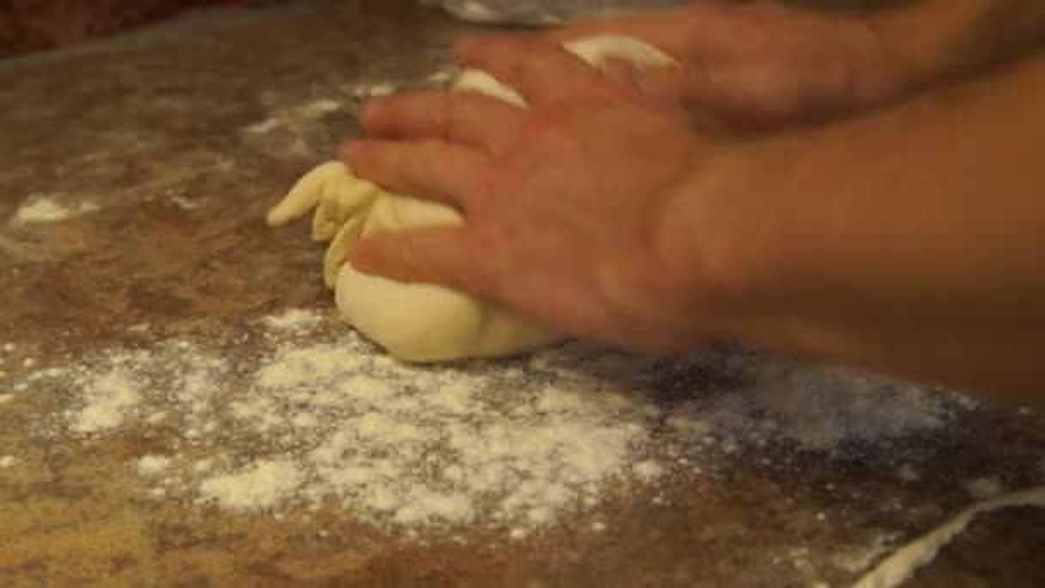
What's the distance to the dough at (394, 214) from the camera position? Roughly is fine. About 941 mm
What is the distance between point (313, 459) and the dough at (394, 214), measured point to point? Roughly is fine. About 139 mm
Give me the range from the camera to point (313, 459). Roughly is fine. About 866 mm
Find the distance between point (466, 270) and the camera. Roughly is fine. About 888 mm
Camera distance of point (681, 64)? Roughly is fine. About 981 mm
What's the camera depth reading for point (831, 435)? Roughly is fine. About 872 mm
